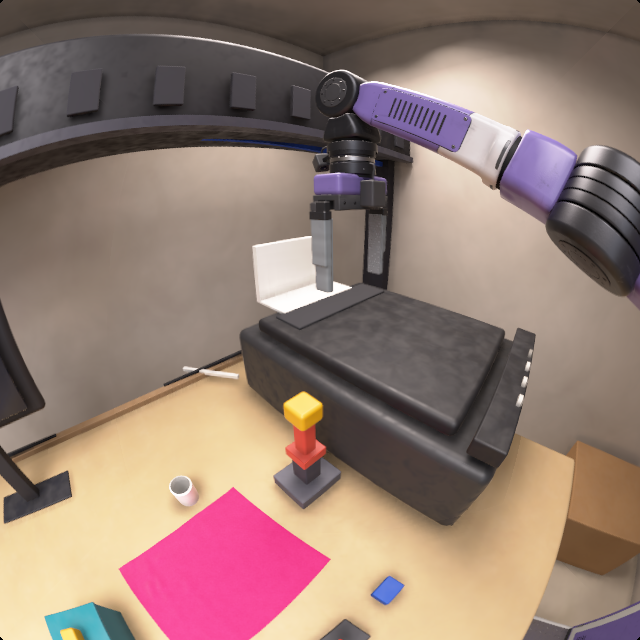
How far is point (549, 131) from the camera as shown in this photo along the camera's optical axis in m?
0.690

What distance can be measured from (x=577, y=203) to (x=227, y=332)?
1.672 metres

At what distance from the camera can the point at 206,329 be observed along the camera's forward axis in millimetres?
1488

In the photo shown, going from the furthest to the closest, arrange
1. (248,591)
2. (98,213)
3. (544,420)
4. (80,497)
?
(544,420) > (98,213) > (80,497) > (248,591)

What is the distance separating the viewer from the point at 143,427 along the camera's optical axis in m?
0.657

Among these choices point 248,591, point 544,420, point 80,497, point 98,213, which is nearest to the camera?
point 248,591

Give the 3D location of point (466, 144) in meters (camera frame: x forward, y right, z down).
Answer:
(0.200, 0.144, -0.172)

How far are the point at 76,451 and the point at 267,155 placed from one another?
5.490 ft

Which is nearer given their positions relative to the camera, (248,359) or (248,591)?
(248,591)

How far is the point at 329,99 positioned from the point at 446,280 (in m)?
1.303

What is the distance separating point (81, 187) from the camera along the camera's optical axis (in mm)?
754

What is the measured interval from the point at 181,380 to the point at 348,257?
1355mm

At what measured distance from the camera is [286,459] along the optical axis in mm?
612

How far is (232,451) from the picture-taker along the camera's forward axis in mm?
624

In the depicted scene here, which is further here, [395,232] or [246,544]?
[395,232]

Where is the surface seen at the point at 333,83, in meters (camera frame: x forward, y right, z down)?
(0.255, 0.017, -0.304)

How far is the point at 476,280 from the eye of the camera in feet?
4.090

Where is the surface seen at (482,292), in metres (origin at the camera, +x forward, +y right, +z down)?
(1.241, 0.851, -0.144)

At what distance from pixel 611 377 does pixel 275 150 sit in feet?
7.430

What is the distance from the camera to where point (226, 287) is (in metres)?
1.503

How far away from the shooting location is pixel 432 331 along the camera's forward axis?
66.8 cm

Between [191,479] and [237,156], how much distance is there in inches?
58.35
